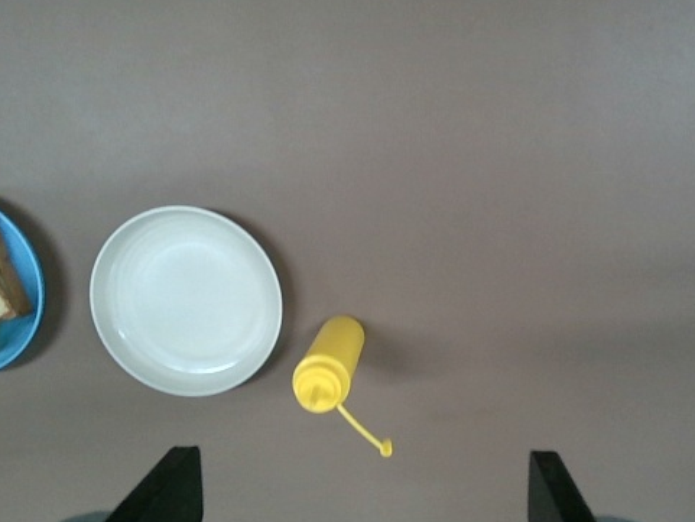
Prompt: remaining fingertip advance to the yellow squeeze bottle?
Response: about 27.9 centimeters

Prompt: Does the end effector have to travel left to line up with the yellow squeeze bottle?
Response: yes

